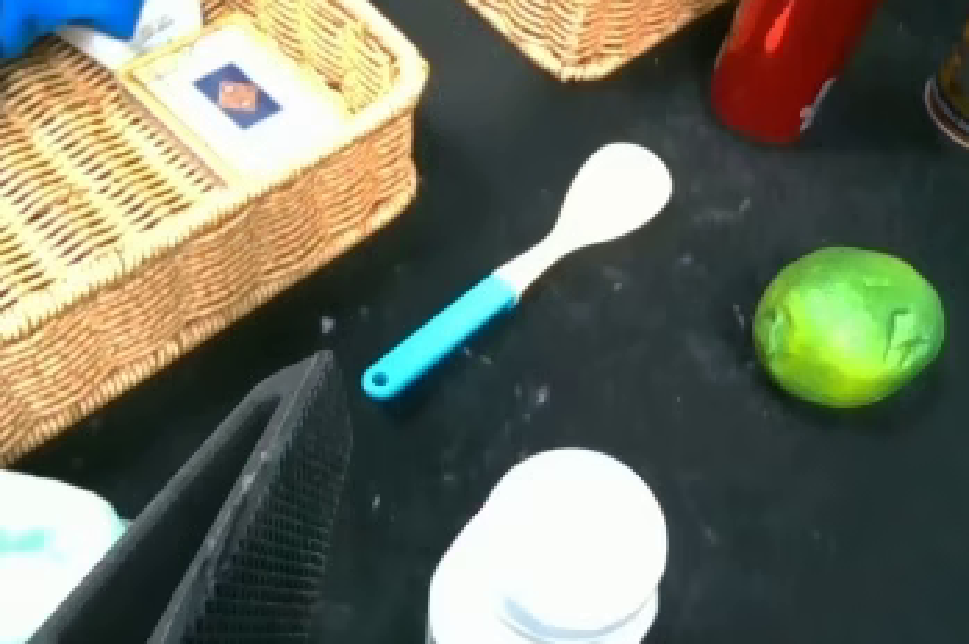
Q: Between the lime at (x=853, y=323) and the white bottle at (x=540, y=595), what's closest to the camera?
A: white bottle
